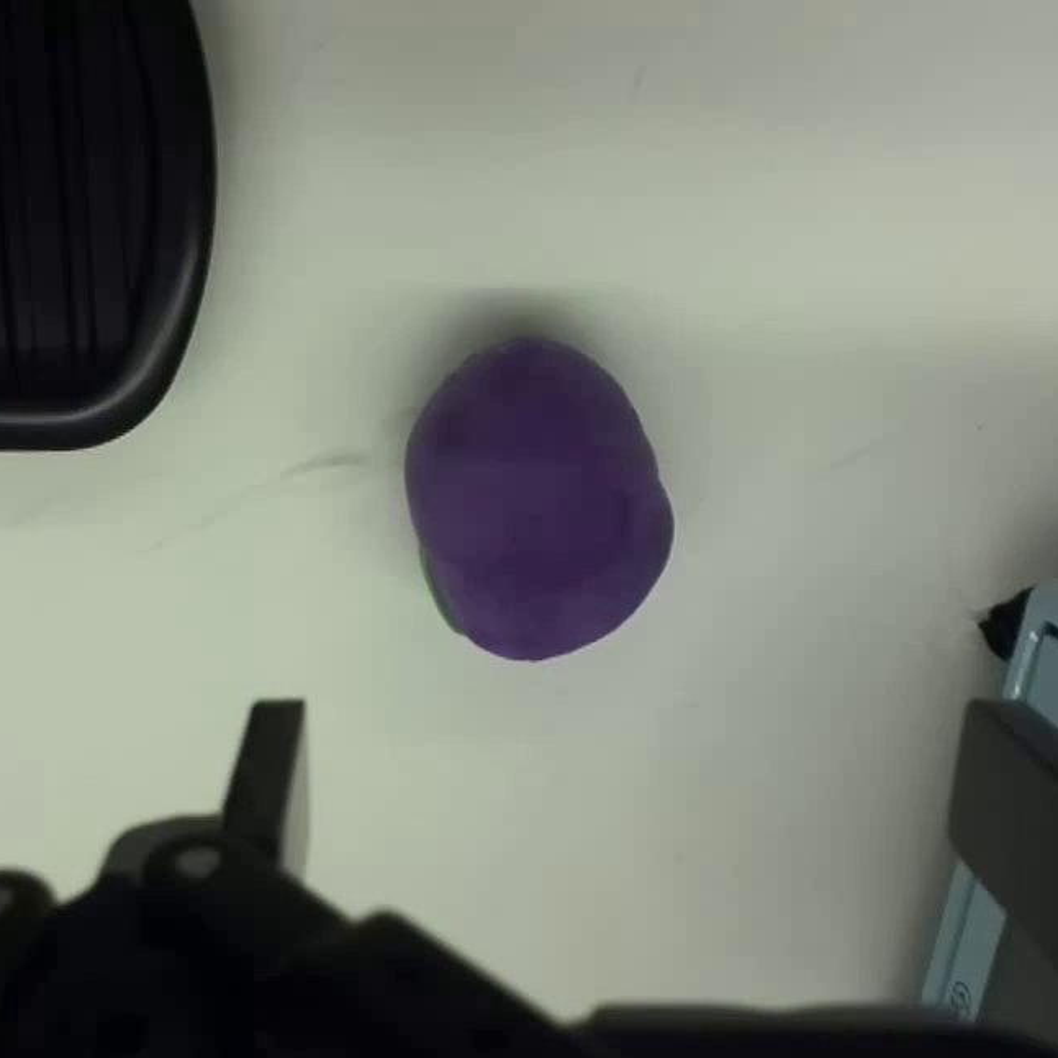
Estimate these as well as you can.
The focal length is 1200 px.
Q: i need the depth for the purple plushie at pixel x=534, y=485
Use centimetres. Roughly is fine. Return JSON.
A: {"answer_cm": 32}
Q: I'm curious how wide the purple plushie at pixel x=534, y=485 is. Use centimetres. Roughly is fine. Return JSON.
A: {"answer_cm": 7}
